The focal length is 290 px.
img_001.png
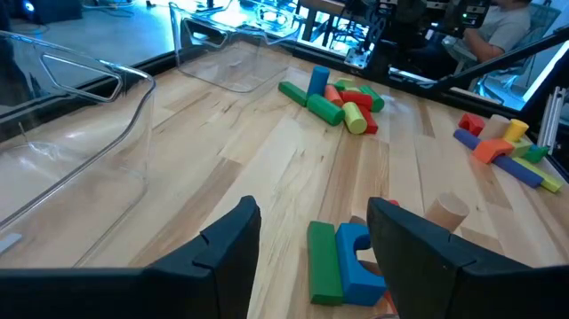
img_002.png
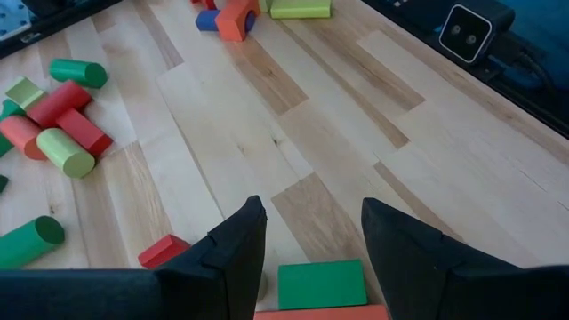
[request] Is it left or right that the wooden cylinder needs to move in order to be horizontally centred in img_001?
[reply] left
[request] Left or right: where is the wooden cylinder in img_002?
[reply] left
